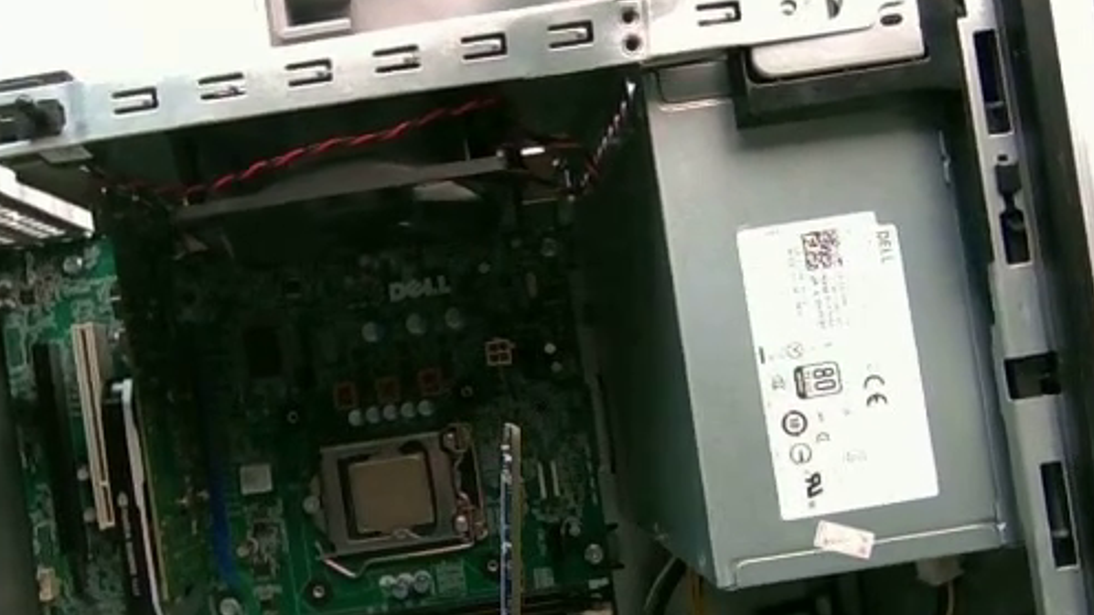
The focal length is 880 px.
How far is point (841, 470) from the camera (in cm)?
23.0
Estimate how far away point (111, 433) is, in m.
0.30
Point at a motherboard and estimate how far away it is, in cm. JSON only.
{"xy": [272, 583], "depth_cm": 37.2}
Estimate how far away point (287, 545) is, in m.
0.37
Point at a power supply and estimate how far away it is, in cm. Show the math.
Location: (812, 358)
Endpoints: (773, 129), (822, 572)
Size in pixels = sqrt((822 - 773)^2 + (572 - 129)^2) = 446 px
Actual size ≈ 11.8 cm
Distance from the camera = focal length * actual size / size in pixels = 880 * 11.8 / 446 = 23.3 cm
